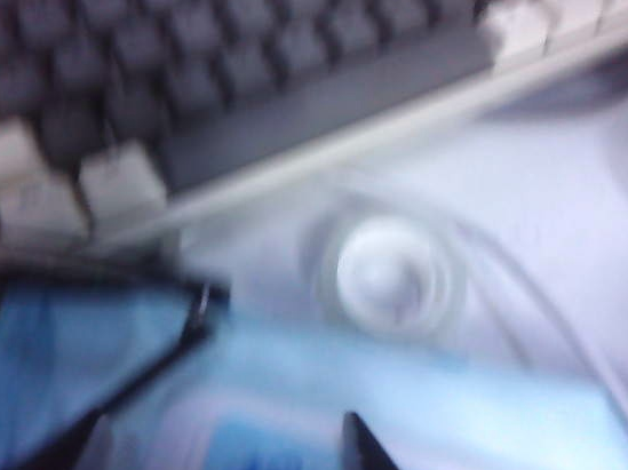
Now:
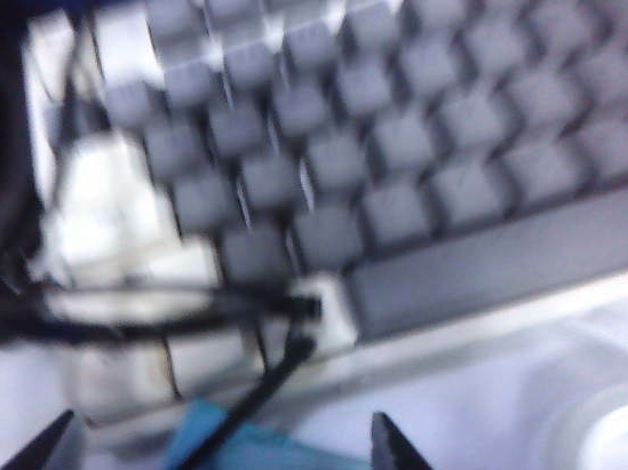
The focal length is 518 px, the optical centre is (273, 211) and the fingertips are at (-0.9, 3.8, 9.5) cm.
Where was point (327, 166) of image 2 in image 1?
[133, 54]
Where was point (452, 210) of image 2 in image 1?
[237, 87]
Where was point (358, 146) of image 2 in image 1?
[159, 37]
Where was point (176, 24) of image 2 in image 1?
out of view
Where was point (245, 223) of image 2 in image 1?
[61, 107]
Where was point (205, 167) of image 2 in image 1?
[17, 60]
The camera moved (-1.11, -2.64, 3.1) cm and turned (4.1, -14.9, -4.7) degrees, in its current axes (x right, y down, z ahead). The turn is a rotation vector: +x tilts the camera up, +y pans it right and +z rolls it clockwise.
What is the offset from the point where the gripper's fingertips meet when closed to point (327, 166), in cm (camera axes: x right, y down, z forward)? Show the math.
Same point in image 1: (133, 54)
Lens distortion: small
Corrected for the turn = (133, 54) rotated by (-4.1, 14.9, 4.7) degrees = (283, 93)
Shift in y = 93 - 166 = -73 px
Pixels from centre = 93 - 211 = -118 px
Depth = (focal length × move down - pixels from centre × move ahead) / shift = (518 × (-2.64) - (-118) × 3.1) / (-73) = (-1367.52 - (-365.8)) / (-73) = -1001.72 / (-73) = 13.7 cm
Right of the camera = (x - centre x) × depth / focal length = (327 - 273) × 13.7 / 518 = 1.4 cm
Down from the camera = (y - centre y) × depth / focal length = (166 - 211) × 13.7 / 518 = -1.2 cm
Offset = (right, down, depth) - fingertips = (1.4, -1.2, 13.7) - (-0.9, 3.8, 9.5) = (2.3, -5.0, 4.2) cm
Between the fingers? no
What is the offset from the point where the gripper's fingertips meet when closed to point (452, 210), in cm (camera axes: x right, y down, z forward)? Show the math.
Same point in image 1: (237, 87)
Lens distortion: small
Corrected for the turn = (237, 87) rotated by (-4.1, 14.9, 4.7) degrees = (381, 127)
Shift in y = 127 - 210 = -83 px
Pixels from centre = 127 - 211 = -84 px
Depth = (focal length × move down - pixels from centre × move ahead) / shift = (518 × (-2.64) - (-84) × 3.1) / (-83) = (-1367.52 - (-260.4)) / (-83) = -1107.12 / (-83) = 13.3 cm
Right of the camera = (x - centre x) × depth / focal length = (452 - 273) × 13.3 / 518 = 4.6 cm
Down from the camera = (y - centre y) × depth / focal length = (210 - 211) × 13.3 / 518 = 0.0 cm
Offset = (right, down, depth) - fingertips = (4.6, 0.0, 13.3) - (-0.9, 3.8, 9.5) = (5.5, -3.8, 3.8) cm
Between the fingers? no
